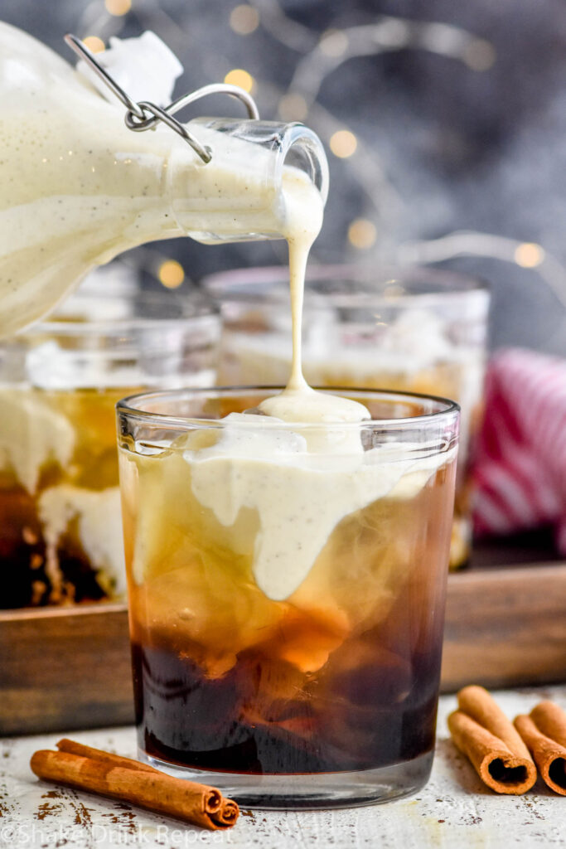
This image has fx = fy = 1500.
1. What would you say the width of the glass tumbler near (287,591) is, in cm? Digits only.
7.8
2. Along whichever side is longest, how long is the glass rim near (283,425), in cm? Digits only.
8.6
